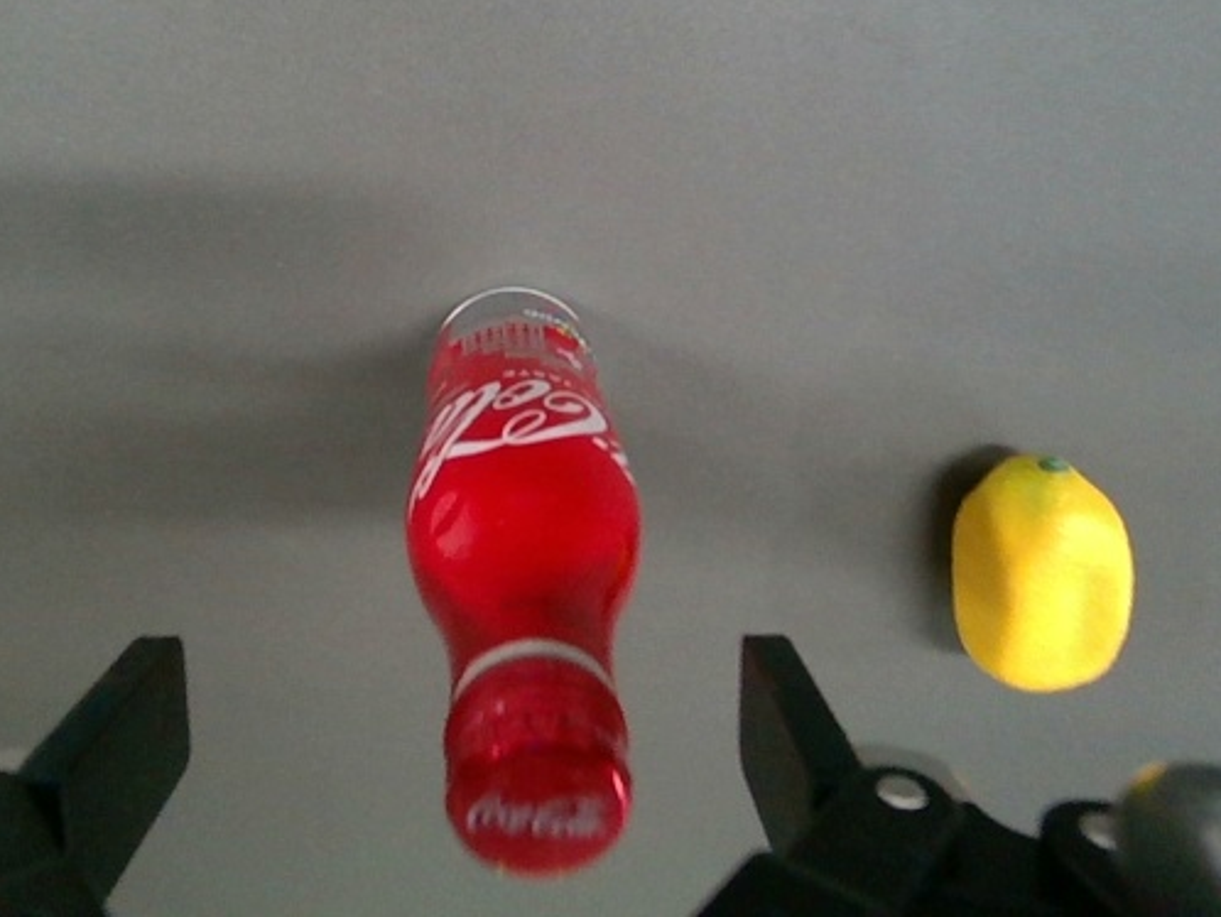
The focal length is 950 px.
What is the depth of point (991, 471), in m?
0.307
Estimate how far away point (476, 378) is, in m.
0.229
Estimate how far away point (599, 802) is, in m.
0.132
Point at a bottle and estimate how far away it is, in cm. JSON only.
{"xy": [523, 609], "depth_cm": 16.6}
